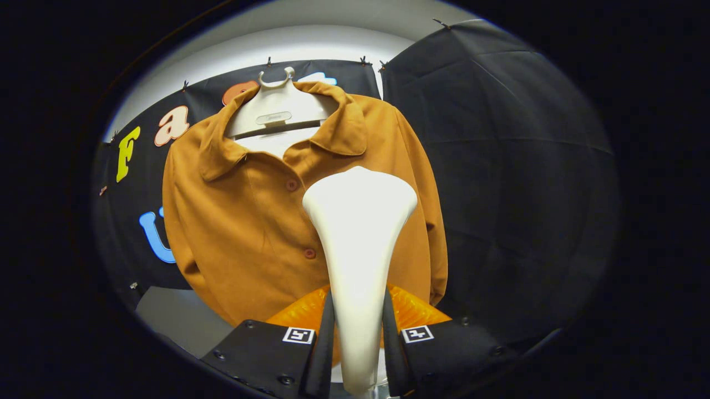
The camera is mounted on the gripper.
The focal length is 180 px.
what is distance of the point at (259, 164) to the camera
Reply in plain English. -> I'd say 20.1 centimetres.
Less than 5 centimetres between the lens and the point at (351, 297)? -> No
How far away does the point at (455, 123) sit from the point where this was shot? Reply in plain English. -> That's 58.5 centimetres.
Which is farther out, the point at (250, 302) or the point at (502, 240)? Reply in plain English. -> The point at (502, 240) is further away.
